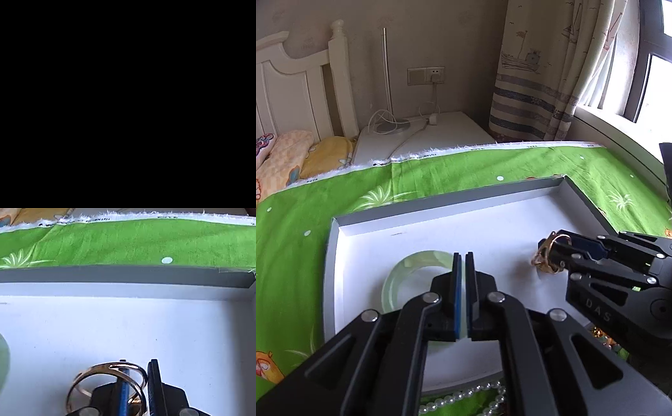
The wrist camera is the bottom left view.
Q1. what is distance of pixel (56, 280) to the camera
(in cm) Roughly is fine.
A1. Roughly 19 cm from the viewpoint.

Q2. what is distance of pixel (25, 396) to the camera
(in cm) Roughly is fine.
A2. Roughly 14 cm from the viewpoint.

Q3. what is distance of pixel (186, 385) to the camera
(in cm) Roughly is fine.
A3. Roughly 14 cm from the viewpoint.

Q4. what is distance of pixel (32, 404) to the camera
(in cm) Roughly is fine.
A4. Roughly 14 cm from the viewpoint.

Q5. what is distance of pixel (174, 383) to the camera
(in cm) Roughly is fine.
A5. Roughly 14 cm from the viewpoint.

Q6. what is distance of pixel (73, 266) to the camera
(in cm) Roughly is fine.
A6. Roughly 18 cm from the viewpoint.

